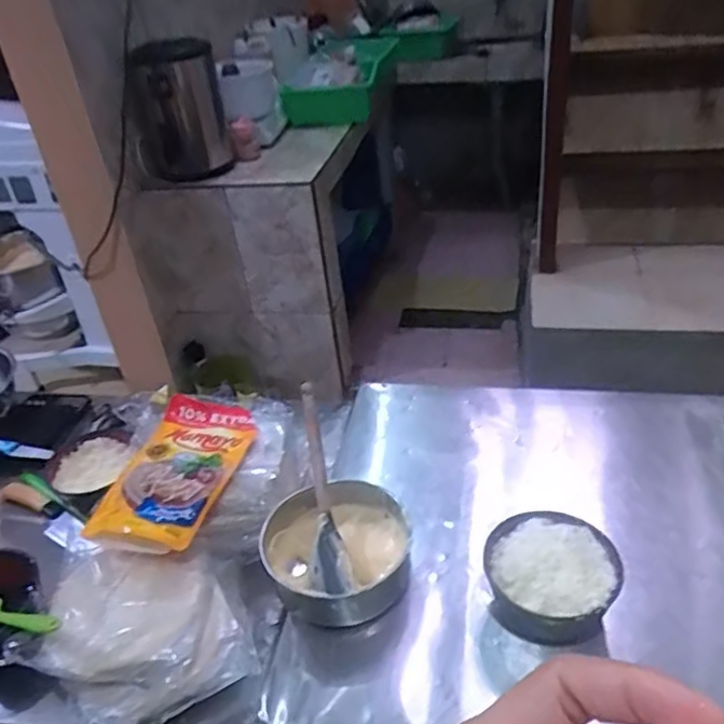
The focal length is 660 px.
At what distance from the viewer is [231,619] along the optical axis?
2.508 ft

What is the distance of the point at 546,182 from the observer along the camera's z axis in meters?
1.770

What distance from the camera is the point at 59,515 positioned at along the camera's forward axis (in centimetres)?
97.2

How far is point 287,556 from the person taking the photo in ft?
2.657

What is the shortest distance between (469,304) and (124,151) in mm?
1307

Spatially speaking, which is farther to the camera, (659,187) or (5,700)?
(659,187)

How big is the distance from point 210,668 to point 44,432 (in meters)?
0.610

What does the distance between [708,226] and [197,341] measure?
1649mm

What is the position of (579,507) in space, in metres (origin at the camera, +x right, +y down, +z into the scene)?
(0.280, 0.187, 0.850)

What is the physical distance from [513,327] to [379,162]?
0.940 m

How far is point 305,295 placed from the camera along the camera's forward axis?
1.921 meters

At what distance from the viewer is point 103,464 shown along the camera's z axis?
3.265ft

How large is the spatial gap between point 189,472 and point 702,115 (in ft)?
6.220

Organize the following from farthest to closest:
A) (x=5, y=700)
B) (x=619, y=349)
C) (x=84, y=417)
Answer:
(x=619, y=349) → (x=84, y=417) → (x=5, y=700)

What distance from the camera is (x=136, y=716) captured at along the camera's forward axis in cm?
67.9

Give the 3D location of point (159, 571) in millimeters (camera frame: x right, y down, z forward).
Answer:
(-240, 248, 783)

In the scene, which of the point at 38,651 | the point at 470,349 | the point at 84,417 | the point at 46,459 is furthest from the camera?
the point at 470,349

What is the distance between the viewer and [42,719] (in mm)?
737

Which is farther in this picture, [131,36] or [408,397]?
[131,36]

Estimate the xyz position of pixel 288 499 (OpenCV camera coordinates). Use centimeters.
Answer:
(-9.3, 17.4, 83.8)

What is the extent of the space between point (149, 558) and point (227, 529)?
0.102m

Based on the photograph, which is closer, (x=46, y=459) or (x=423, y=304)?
(x=46, y=459)

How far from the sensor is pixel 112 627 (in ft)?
2.376
